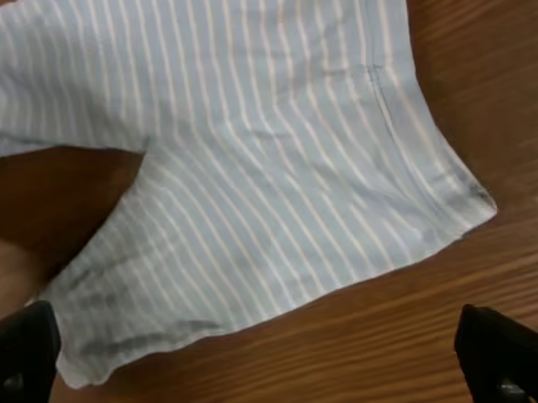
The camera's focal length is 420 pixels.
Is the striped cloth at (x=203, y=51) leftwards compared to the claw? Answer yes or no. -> Yes.
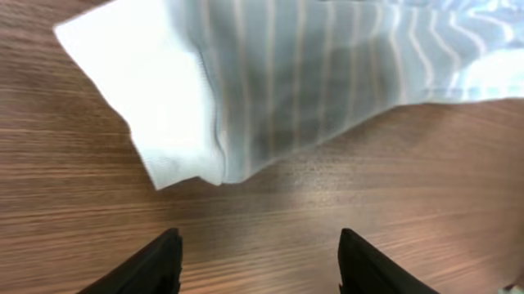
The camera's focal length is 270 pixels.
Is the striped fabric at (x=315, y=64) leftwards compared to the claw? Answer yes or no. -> No.
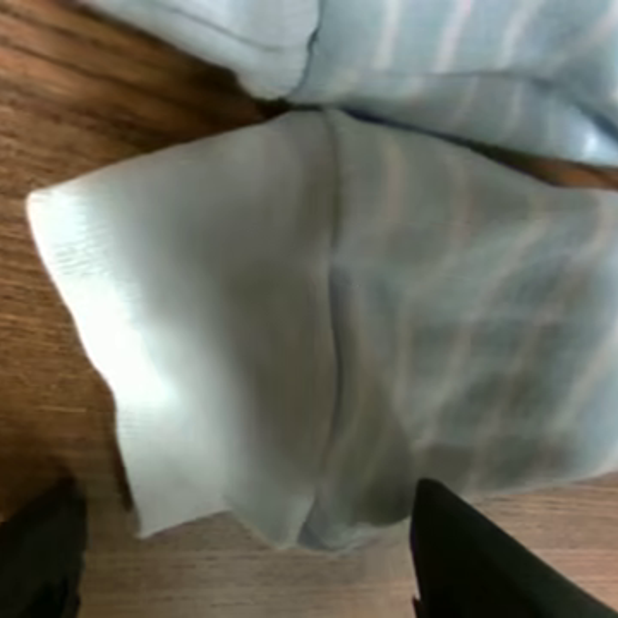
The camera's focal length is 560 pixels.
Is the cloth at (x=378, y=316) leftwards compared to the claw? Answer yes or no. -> No.
